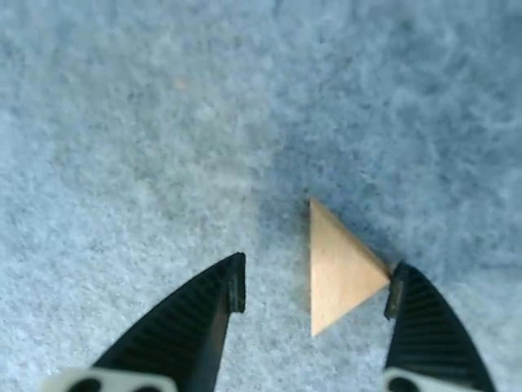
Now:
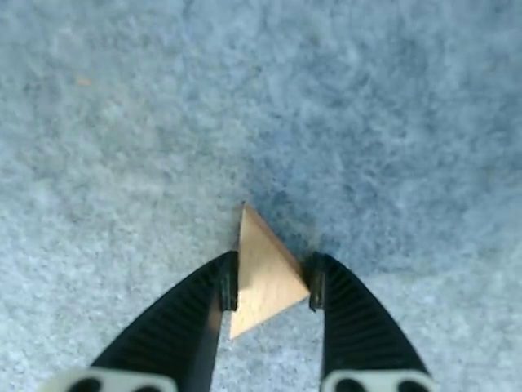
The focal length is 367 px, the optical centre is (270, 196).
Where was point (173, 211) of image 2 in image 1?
[260, 206]
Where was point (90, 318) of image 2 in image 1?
hidden
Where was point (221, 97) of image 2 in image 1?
[310, 91]
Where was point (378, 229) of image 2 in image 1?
[478, 221]
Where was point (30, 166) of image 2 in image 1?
[133, 167]
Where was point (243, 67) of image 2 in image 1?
[331, 59]
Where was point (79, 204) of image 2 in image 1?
[174, 201]
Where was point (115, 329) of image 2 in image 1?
hidden
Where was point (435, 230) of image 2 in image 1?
out of view
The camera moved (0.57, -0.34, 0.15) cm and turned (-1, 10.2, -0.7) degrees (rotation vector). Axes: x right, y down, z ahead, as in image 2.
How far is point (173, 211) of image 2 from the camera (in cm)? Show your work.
In image 1: (260, 206)
Lens distortion: small
Corrected for the turn = (260, 206) rotated by (1, -10.2, 0.7) degrees = (194, 199)
Shift in x = 194 - 173 = 21 px
Pixels from centre = 194 - 270 = -76 px
Depth = (focal length × move right - pixels from centre × move ahead) / shift = (367 × 0.57 - (-76) × 0.15) / 21 = (209.19 - (-11.4)) / 21 = 220.59 / 21 = 10.5 cm
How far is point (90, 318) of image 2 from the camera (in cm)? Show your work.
In image 1: hidden, so can't triangulate
Estimated depth ≈ 13.2 cm
